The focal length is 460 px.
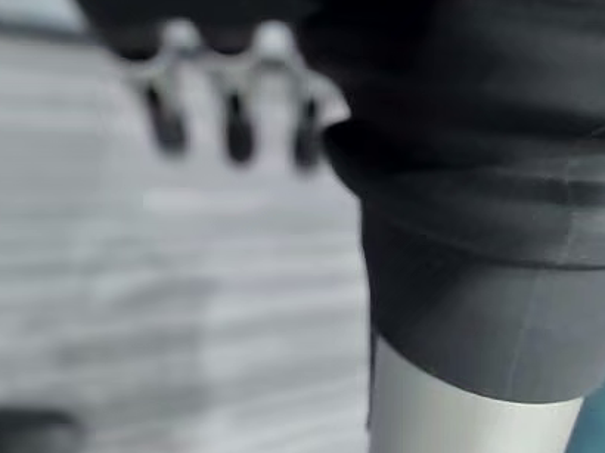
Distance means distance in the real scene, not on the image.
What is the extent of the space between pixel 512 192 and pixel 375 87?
0.093ft

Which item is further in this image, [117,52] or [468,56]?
[117,52]

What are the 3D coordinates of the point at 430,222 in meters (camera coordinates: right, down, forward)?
(0.022, -0.001, 0.082)

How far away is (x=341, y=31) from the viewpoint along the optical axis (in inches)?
3.03

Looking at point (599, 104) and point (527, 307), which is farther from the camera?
point (527, 307)

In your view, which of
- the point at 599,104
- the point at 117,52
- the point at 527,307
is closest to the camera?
the point at 599,104

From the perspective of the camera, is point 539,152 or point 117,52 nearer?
point 539,152

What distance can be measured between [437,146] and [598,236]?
29mm

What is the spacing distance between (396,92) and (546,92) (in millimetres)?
22

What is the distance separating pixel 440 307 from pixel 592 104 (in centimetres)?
4.5

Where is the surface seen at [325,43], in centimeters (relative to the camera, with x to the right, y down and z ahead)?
(0.4, -3.2, 8.1)

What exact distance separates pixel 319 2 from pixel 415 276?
0.177 feet

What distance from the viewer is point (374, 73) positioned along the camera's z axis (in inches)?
3.00

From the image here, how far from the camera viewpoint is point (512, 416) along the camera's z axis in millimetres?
97

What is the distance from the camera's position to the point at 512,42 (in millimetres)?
65

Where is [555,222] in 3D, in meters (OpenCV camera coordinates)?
(0.040, -0.001, 0.074)

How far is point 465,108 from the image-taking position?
0.070m

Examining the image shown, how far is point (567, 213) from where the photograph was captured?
7.4cm

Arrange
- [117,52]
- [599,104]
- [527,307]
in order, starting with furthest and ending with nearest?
[117,52] → [527,307] → [599,104]

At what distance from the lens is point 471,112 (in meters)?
0.071

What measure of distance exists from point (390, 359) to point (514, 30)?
0.236 ft

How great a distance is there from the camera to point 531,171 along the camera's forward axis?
0.076m

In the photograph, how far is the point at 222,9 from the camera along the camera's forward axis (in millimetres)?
97
